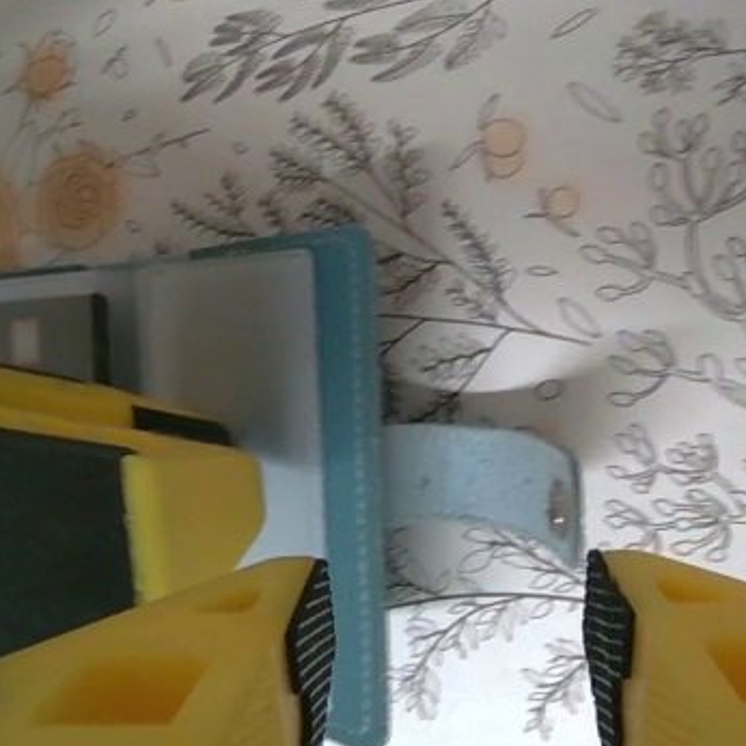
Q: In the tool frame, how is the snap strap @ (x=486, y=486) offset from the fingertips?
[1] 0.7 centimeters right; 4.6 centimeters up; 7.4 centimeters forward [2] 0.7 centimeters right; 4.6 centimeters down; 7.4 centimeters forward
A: [2] 0.7 centimeters right; 4.6 centimeters down; 7.4 centimeters forward
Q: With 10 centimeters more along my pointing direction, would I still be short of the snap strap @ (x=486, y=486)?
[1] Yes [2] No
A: [2] No
